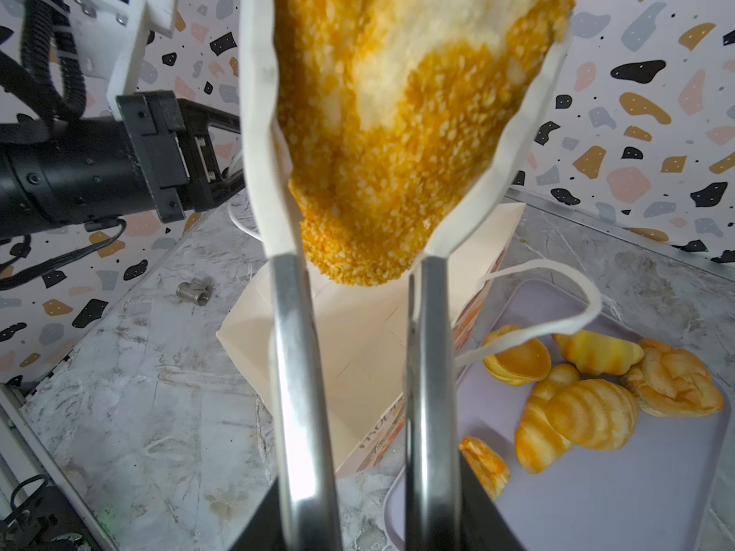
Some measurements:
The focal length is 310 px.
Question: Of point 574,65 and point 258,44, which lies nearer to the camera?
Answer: Point 258,44.

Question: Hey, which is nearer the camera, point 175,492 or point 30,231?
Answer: Point 30,231.

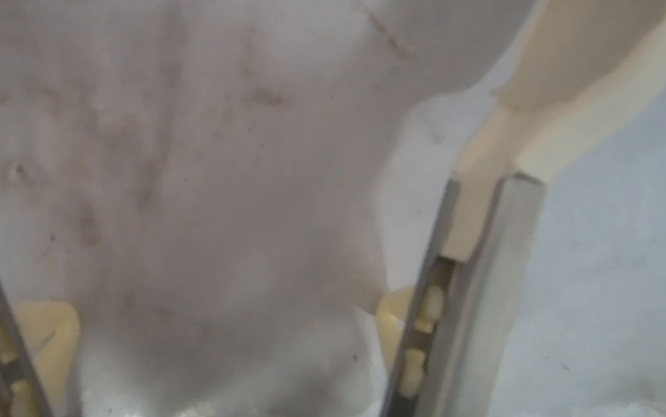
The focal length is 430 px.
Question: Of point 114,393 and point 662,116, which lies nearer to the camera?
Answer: Point 114,393.

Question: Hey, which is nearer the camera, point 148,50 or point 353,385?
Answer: Point 148,50.

